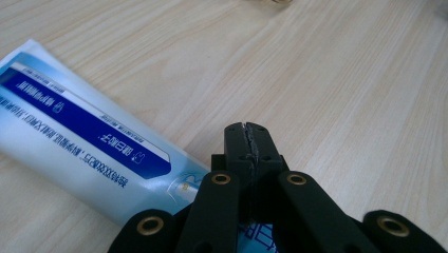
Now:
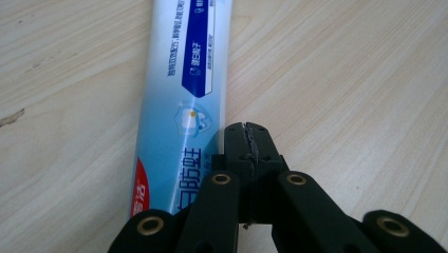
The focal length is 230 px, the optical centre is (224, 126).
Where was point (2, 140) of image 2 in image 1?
out of view
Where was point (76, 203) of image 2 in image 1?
out of view
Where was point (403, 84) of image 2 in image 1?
[344, 170]
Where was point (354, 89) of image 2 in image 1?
hidden
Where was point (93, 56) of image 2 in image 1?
out of view
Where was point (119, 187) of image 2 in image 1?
out of view
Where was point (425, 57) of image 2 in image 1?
[367, 128]
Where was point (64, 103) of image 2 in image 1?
out of view
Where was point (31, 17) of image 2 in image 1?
out of view
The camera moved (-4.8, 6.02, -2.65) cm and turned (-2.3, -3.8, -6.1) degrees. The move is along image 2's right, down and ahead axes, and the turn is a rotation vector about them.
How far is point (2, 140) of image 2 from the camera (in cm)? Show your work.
Same point in image 1: out of view, so can't triangulate
Estimated depth ≈ 11.3 cm
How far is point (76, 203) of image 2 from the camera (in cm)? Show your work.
Same point in image 1: out of view, so can't triangulate
Estimated depth ≈ 10.8 cm
